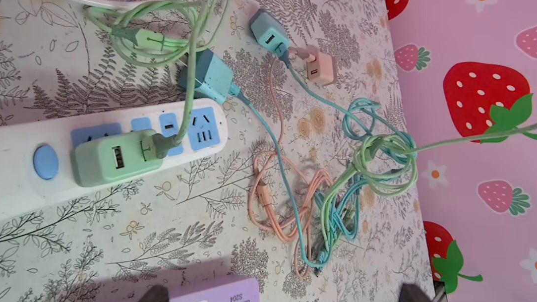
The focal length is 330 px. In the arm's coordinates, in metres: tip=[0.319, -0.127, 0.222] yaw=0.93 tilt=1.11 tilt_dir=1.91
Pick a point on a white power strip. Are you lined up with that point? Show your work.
White power strip: pixel (4, 160)
Spot straight below the gripper: (56, 268)
Gap right in the picture ≈ -0.047 m
Gap up in the picture ≈ 0.057 m
Picture right, in the arm's axes = (cos(yaw), sin(yaw)) = (cos(0.93), sin(0.93)) = (0.598, 0.802)
Picture up, in the arm's axes = (-sin(yaw), cos(yaw)) = (-0.802, 0.598)
Move = gap right · picture right + gap up · picture up = -0.047 · (0.598, 0.802) + 0.057 · (-0.802, 0.598) = (-0.074, -0.004) m
New position = tip + move = (0.319, -0.127) + (-0.074, -0.004) = (0.245, -0.131) m
Distance to move = √((-0.074)² + (-0.004)²) = 0.074 m
Lined up (within 0.02 m)? 0.074 ≥ 0.02, so no
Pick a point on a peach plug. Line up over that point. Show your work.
Peach plug: pixel (322, 66)
Spot straight below the gripper: (56, 268)
Gap right in the picture ≈ 0.278 m
Gap up in the picture ≈ 0.240 m
Picture right, in the arm's axes = (cos(yaw), sin(yaw)) = (cos(0.93), sin(0.93)) = (0.598, 0.802)
Picture up, in the arm's axes = (-sin(yaw), cos(yaw)) = (-0.802, 0.598)
Move = gap right · picture right + gap up · picture up = 0.278 · (0.598, 0.802) + 0.240 · (-0.802, 0.598) = (-0.026, 0.366) m
New position = tip + move = (0.319, -0.127) + (-0.026, 0.366) = (0.293, 0.239) m
Distance to move = √((-0.026)² + 0.366²) = 0.367 m
Lined up already (within 0.02 m)? 0.367 ≥ 0.02, so no
